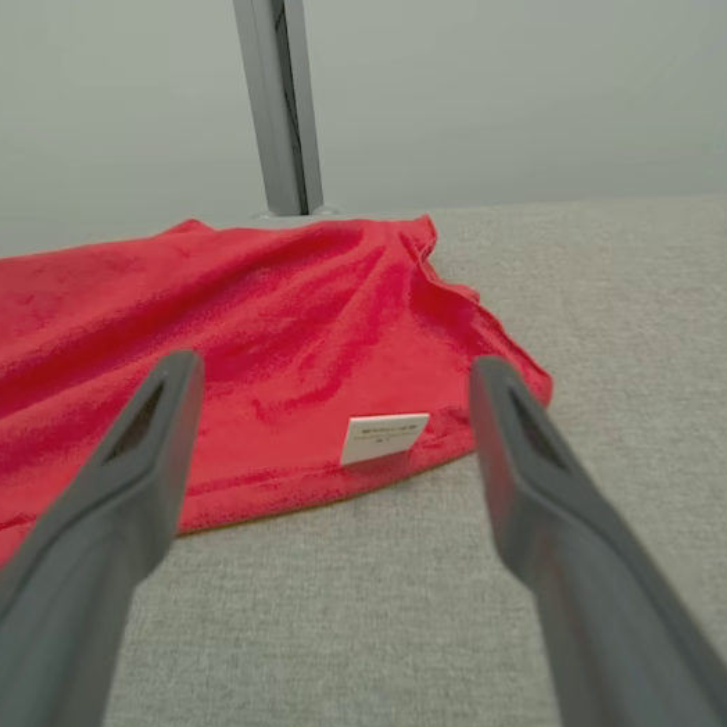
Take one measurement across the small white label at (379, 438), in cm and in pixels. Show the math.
True span ≈ 2.4 cm
Edges: (344, 441), (418, 436)
Apparent span = √((418 − 344)² + (441 − 436)²) = 74 px
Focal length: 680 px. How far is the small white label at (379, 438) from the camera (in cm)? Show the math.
Distance = focal length × true span ÷ apparent span = 680 × 2.4 ÷ 74 = 22.1 cm
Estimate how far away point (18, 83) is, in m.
0.698
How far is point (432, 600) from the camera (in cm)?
19.7
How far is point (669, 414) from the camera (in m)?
0.252
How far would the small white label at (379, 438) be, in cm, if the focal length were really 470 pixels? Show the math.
Distance = focal length × true span ÷ apparent span = 470 × 2.4 ÷ 74 = 15.2 cm
